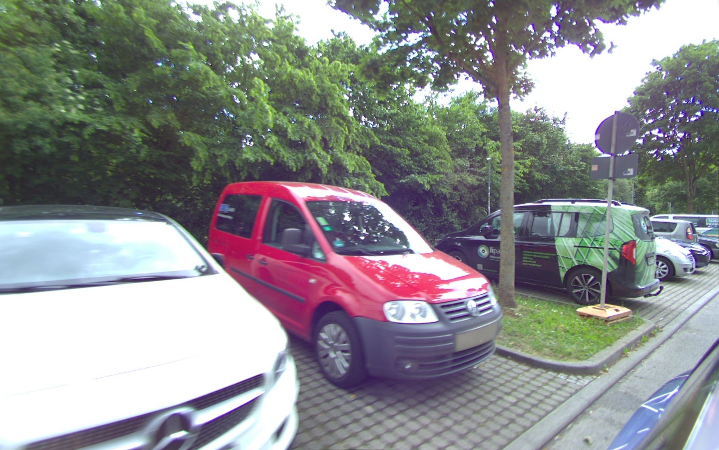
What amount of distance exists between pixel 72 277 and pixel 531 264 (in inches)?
284

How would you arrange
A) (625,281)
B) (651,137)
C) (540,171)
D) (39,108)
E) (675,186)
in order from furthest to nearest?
(675,186), (651,137), (540,171), (39,108), (625,281)

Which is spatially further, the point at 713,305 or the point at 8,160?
the point at 8,160

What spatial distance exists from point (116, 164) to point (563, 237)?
1020cm

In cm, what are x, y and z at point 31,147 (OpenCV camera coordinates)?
(-696, -151, 800)

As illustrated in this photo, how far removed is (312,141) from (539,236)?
230 inches

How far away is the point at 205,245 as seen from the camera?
10.4ft

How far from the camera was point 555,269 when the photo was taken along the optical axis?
694 centimetres

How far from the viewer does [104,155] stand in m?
8.86

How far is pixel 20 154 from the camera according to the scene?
25.6 feet

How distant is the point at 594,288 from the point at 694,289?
3.83 meters

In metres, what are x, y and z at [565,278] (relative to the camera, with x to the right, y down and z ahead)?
(3.88, 1.02, 6.85)

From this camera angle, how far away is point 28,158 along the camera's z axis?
310 inches

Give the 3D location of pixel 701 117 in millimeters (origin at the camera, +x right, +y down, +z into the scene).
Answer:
(19732, -5656, 21140)

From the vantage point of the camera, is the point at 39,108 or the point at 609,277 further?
the point at 39,108

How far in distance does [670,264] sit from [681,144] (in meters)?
22.8

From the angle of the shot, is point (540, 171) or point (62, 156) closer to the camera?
point (62, 156)

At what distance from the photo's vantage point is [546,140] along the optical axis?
19903mm

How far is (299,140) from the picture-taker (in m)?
10.2

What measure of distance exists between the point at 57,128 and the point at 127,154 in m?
1.39

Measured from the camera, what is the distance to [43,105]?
25.4 feet

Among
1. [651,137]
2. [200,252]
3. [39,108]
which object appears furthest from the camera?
[651,137]

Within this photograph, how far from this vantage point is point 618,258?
20.5ft
